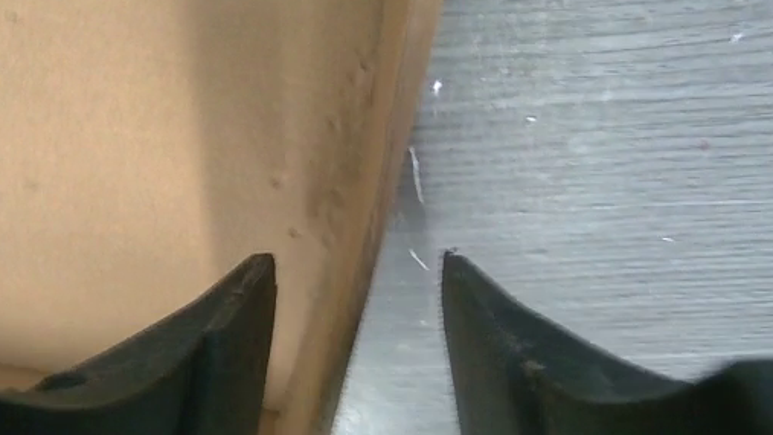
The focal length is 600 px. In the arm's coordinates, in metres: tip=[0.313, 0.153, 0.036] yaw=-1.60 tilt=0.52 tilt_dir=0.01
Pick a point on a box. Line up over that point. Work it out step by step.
Box: at (159, 28)
Where the gripper would land: (357, 226)
Offset right in the image ≈ -0.049 m
Offset up in the image ≈ 0.056 m
Image right, in the arm's axes = (cos(yaw), sin(yaw)) = (cos(-1.60), sin(-1.60)) = (-0.029, -1.000)
Image up, in the arm's axes = (-sin(yaw), cos(yaw)) = (1.000, -0.029)
Move = offset right * image right + offset up * image up = -0.049 * (-0.029, -1.000) + 0.056 * (1.000, -0.029) = (0.057, 0.047) m
Target = tip + move = (0.313, 0.153) + (0.057, 0.047) = (0.370, 0.200) m
Length of the move = sqrt(0.057^2 + 0.047^2) = 0.074 m
Lined up to begin with (within 0.02 m)? 0.074 >= 0.02, so no
